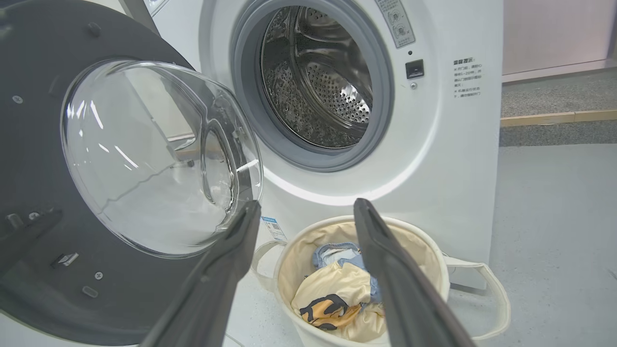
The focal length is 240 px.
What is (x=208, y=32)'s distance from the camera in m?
0.47

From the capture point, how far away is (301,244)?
533mm

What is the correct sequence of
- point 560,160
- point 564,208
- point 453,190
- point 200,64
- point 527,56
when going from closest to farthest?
1. point 453,190
2. point 200,64
3. point 564,208
4. point 560,160
5. point 527,56

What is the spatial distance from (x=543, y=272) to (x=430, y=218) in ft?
1.03

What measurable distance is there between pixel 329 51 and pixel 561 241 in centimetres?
78.5

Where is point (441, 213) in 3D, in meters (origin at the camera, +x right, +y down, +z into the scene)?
(0.237, 0.071, 0.418)

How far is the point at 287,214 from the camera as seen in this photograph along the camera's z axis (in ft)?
2.26

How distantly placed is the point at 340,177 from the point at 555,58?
1.15 meters

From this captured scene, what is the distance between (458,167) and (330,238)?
30.3 cm

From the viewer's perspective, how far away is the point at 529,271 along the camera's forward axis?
50.2 centimetres

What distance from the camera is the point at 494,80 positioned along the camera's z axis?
0.27m

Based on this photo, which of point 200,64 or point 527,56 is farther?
point 527,56

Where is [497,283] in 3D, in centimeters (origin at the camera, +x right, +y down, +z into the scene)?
(30.5, 17.7, 37.2)

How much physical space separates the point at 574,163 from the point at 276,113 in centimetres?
92.3

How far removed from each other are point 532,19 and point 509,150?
56.4 centimetres

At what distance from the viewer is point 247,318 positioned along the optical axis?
63.6 cm

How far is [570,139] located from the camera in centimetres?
75.6

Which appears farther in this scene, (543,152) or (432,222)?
(543,152)

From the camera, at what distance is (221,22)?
44.0 centimetres

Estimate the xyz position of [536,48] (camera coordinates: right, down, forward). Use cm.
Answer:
(96.1, -52.3, 94.5)

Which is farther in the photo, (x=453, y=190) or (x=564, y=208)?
(x=564, y=208)

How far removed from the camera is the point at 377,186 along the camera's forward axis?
1.581ft

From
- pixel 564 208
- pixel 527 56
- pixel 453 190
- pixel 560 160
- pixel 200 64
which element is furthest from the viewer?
pixel 527 56
